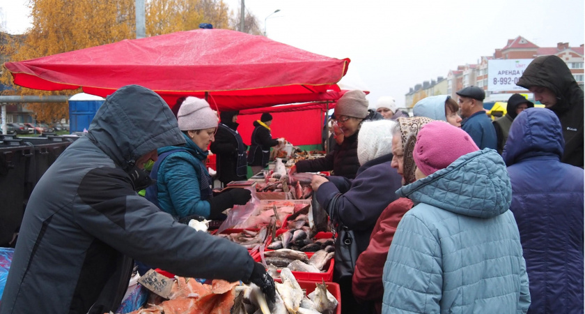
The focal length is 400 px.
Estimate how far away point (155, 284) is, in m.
2.28
